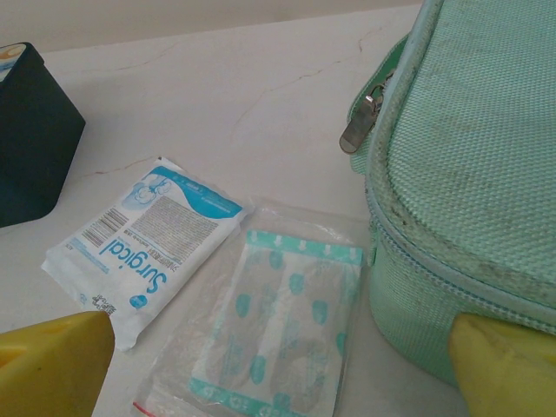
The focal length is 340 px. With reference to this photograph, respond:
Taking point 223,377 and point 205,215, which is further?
point 205,215

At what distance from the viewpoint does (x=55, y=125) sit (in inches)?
10.73

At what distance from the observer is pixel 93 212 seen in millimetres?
243

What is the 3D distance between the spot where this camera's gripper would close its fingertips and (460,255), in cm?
5.0

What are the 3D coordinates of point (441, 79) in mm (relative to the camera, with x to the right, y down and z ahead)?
(61, -48, 126)

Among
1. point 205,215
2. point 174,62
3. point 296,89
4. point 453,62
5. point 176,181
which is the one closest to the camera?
point 453,62

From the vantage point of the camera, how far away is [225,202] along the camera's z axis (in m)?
0.217

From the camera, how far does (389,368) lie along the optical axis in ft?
0.481

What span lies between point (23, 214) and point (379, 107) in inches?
9.89

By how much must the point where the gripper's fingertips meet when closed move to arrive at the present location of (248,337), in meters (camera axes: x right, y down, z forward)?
(-0.014, 0.028, 0.068)

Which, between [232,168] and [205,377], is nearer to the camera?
[205,377]

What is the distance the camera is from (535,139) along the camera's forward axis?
0.100m

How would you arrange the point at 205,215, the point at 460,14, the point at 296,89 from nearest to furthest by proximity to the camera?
the point at 460,14 < the point at 205,215 < the point at 296,89

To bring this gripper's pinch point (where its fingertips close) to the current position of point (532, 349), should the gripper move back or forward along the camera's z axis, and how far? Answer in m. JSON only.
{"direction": "back", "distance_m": 0.023}

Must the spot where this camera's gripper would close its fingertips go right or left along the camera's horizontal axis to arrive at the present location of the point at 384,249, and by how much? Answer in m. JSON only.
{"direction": "right", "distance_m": 0.033}

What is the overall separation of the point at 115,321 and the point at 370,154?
0.514ft

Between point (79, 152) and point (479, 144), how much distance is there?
0.301 meters

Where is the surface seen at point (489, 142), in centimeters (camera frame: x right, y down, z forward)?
(6.4, -2.0, 10.2)

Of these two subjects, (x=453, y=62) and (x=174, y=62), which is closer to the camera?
(x=453, y=62)

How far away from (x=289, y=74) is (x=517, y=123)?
0.232m

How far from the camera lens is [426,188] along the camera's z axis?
0.308ft

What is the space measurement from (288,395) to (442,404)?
62 millimetres

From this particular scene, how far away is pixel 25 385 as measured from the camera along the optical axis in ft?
0.211

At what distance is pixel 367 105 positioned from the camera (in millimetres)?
142

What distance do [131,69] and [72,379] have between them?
36.8 cm

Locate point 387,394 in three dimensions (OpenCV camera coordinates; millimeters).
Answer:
(46, 78, 141)

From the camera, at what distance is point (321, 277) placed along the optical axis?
17.3cm
